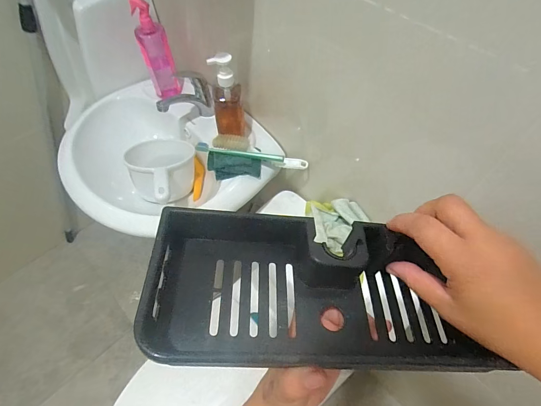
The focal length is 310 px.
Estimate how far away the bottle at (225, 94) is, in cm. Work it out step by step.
Edge pixels: (220, 52), (234, 135)
True span ≈ 16.8 cm
Span in the image = √((234 - 220)² + (135 - 52)²) = 84 px
Depth = focal length × true span / span in the image = 310 × 16.8 / 84 = 62.0 cm
